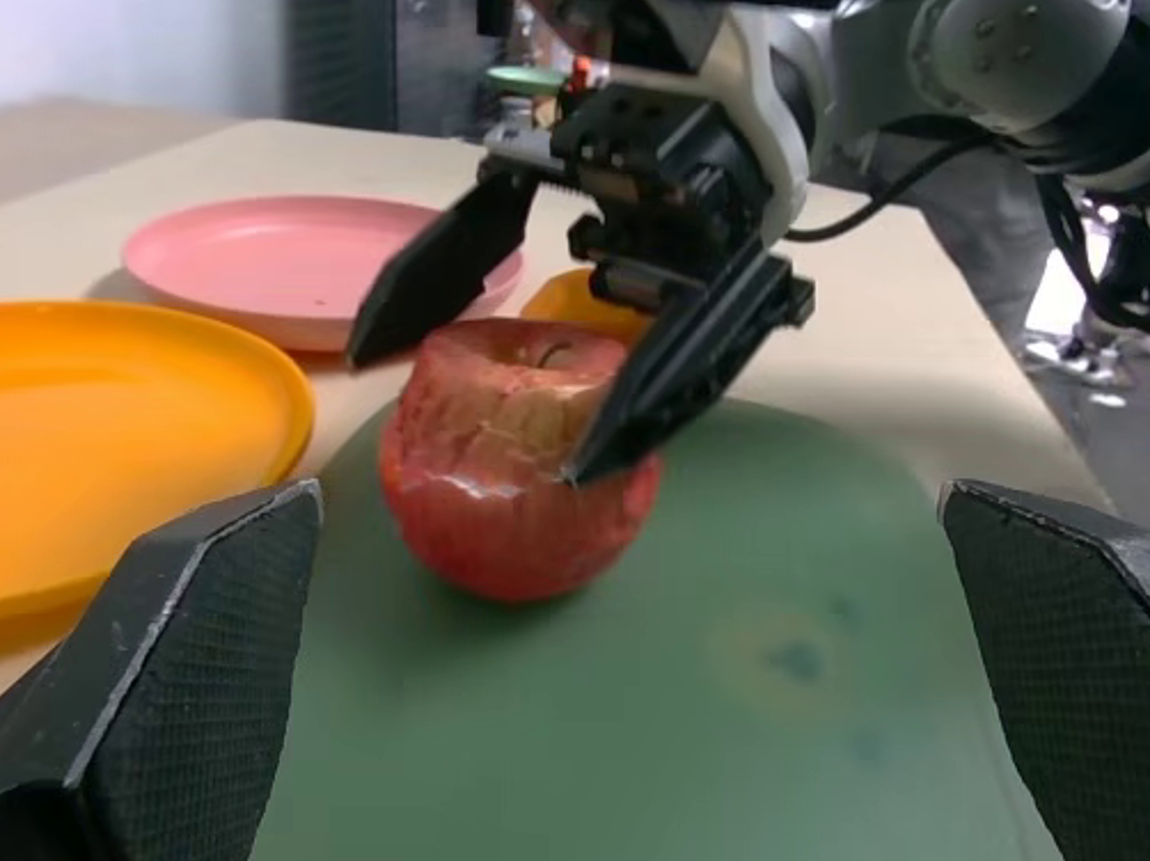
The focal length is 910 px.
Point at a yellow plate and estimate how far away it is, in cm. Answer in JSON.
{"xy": [3, 443], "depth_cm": 30.6}
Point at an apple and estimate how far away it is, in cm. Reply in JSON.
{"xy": [500, 395], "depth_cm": 22.3}
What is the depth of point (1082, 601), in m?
0.08
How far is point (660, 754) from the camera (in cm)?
21.0
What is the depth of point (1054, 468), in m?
0.35
